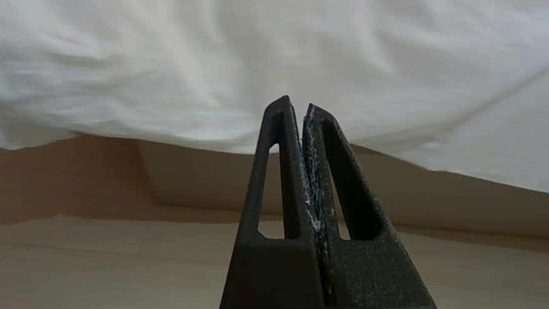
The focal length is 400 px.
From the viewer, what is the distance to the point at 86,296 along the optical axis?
79.3cm

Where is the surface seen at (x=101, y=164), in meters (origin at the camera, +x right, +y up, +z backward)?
(-0.427, -0.023, -0.997)

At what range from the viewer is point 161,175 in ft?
2.773

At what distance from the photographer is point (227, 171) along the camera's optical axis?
2.654ft

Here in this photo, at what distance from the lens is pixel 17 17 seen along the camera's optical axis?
16.31 inches

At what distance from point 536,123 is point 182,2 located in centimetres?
44.4

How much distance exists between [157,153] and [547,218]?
0.801m

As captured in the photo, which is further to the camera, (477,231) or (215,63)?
(477,231)

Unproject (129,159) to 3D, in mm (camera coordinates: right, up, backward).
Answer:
(-360, -13, -1006)

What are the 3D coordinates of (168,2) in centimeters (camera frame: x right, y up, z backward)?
(-12.3, 17.7, -46.0)

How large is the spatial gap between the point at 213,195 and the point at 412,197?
0.416 m

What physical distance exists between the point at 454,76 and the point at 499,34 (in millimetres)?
62

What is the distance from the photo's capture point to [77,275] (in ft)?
2.688

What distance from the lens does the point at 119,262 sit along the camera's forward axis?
32.92 inches

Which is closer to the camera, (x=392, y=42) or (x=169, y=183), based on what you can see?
(x=392, y=42)

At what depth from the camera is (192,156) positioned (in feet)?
2.565

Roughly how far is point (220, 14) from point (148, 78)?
0.367 feet

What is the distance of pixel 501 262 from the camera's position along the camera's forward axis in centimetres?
84.7

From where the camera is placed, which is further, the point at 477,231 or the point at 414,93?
the point at 477,231

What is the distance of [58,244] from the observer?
860mm

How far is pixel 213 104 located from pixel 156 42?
9.6 cm
